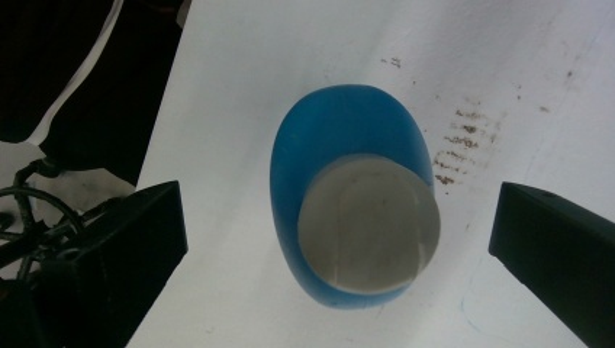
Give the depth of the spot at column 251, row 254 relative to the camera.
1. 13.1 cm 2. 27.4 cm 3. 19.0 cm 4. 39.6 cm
2
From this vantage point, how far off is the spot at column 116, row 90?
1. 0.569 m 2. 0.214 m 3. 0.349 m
3
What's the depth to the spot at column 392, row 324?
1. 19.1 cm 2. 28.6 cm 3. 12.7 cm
2
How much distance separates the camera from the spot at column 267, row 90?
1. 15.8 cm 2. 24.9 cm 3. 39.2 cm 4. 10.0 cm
2
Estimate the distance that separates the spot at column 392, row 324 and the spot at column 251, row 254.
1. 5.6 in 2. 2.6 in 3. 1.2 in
1
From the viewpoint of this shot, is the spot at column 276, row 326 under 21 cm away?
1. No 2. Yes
1
